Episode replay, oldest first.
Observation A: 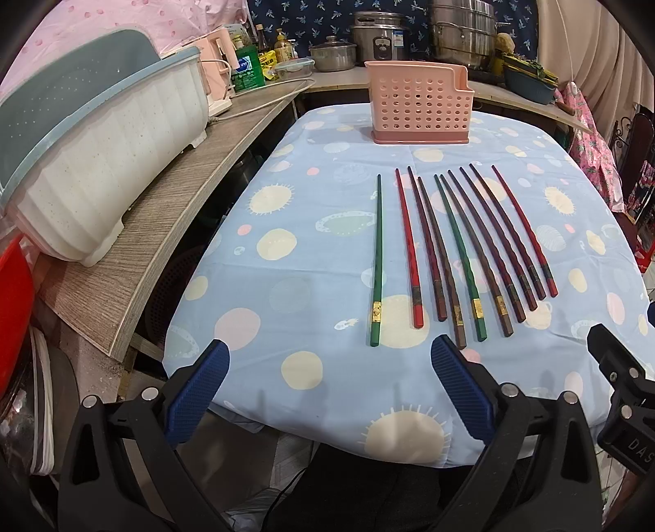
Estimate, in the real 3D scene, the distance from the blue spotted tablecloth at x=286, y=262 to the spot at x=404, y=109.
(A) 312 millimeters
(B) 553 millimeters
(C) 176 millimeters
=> (A) 312 millimeters
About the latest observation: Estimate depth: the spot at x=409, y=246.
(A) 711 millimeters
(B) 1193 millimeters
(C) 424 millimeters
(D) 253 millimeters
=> (D) 253 millimeters
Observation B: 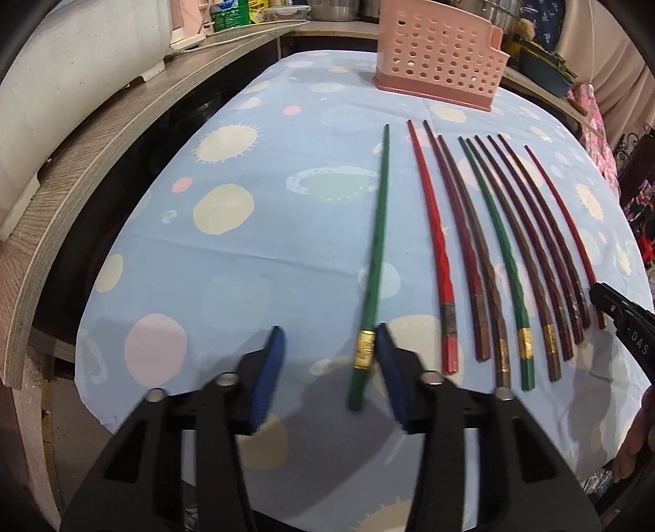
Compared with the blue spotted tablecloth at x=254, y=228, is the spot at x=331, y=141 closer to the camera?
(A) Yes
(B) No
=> (B) No
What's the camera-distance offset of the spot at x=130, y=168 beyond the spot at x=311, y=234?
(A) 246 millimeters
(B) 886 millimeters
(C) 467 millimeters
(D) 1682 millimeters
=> (A) 246 millimeters
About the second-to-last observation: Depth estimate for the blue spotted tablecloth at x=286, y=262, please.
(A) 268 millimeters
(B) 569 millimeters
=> (A) 268 millimeters
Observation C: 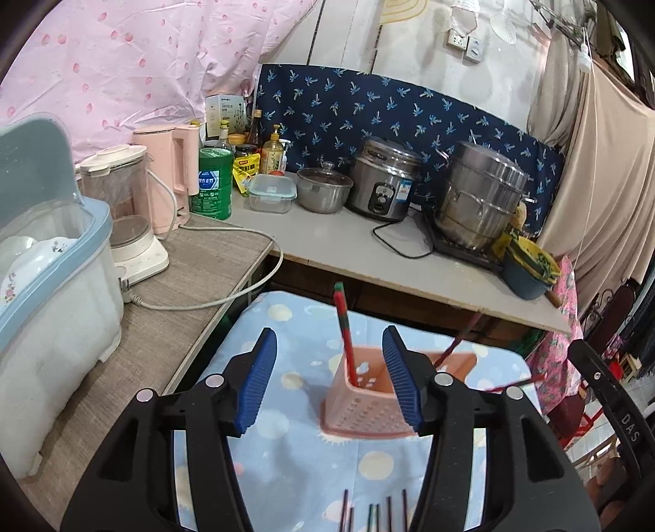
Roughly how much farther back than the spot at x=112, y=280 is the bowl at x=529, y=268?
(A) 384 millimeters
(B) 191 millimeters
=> (A) 384 millimeters
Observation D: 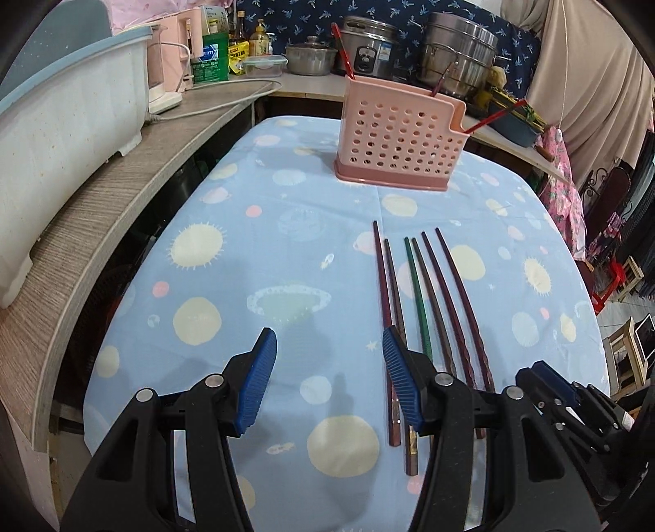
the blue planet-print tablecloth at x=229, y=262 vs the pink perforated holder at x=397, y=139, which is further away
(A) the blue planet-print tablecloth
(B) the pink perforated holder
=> (B) the pink perforated holder
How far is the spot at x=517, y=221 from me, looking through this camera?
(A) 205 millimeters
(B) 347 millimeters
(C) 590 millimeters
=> (B) 347 millimeters
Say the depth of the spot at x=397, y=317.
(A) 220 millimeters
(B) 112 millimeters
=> (A) 220 millimeters
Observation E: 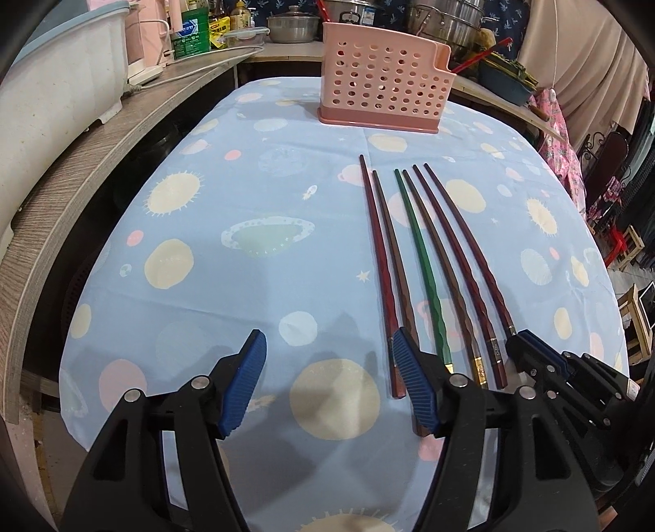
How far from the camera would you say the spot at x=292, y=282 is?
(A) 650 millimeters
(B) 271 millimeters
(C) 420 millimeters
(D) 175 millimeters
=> (D) 175 millimeters
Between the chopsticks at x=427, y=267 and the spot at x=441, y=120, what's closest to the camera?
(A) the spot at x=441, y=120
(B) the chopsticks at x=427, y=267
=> (B) the chopsticks at x=427, y=267
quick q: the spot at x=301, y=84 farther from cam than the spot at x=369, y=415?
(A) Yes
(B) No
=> (A) Yes
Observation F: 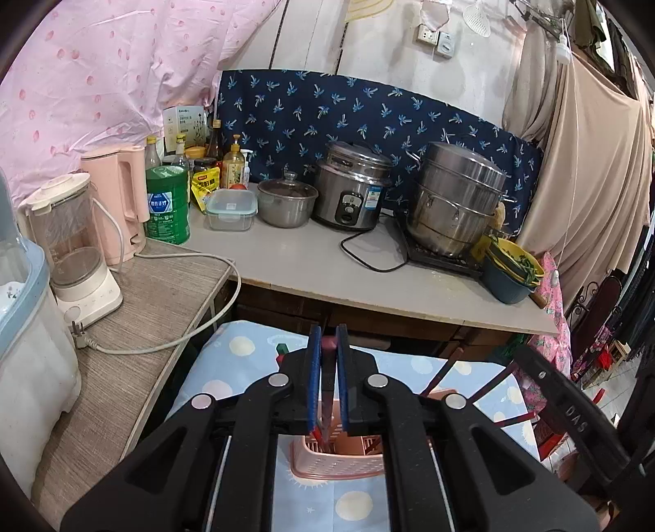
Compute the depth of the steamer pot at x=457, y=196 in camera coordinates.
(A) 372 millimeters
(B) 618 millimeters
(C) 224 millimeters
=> (B) 618 millimeters
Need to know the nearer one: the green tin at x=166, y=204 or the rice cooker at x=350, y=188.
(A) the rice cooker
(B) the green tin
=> (B) the green tin
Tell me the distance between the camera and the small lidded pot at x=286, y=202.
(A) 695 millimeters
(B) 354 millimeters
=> (A) 695 millimeters
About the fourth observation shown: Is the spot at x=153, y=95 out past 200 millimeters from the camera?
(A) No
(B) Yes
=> (B) Yes
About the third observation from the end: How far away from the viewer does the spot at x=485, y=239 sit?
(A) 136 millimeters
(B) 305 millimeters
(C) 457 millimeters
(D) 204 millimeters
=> (B) 305 millimeters
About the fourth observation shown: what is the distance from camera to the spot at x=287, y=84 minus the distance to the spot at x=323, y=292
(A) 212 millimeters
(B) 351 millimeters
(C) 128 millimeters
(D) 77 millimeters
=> (B) 351 millimeters
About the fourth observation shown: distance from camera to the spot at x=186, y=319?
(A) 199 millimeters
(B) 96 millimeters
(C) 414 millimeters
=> (A) 199 millimeters
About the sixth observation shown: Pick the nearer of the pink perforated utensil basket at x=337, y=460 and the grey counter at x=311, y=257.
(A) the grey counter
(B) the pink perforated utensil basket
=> (B) the pink perforated utensil basket
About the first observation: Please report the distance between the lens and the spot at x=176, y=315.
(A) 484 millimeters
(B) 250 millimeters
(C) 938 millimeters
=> (B) 250 millimeters
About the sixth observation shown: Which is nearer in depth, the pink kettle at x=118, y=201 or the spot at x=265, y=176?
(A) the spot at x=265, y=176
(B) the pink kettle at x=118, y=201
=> (B) the pink kettle at x=118, y=201
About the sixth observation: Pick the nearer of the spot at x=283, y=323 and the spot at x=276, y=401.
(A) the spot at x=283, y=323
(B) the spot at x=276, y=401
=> (B) the spot at x=276, y=401
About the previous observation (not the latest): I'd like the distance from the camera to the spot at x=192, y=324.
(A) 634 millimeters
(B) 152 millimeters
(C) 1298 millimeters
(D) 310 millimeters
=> (B) 152 millimeters
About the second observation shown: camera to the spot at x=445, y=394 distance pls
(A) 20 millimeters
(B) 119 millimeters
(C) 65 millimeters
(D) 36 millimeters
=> (C) 65 millimeters
